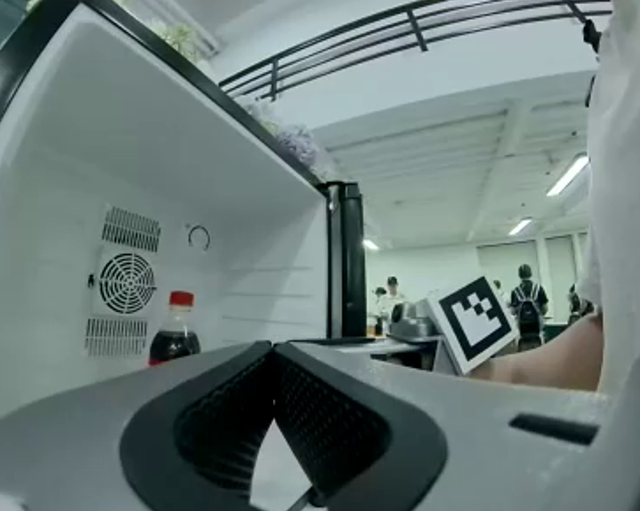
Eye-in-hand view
(1) I want to know how far the bottle at pixel <175, 326> is from the camera.
Solution: 292 mm.
(2) please estimate depth for the spot at <464, 67>
Solution: 1687 mm.
(3) Please determine whether the spot at <48, 180> is closer to the camera than the spot at <519, 131>.
Solution: Yes.
(4) Let me know the depth of the spot at <74, 194>.
Solution: 236 mm.
(5) Please tell me the depth of the spot at <244, 143> as seen from the camera.
Solution: 249 mm.
(6) I'd like the distance from the camera to the spot at <434, 164>.
Solution: 2996 mm.
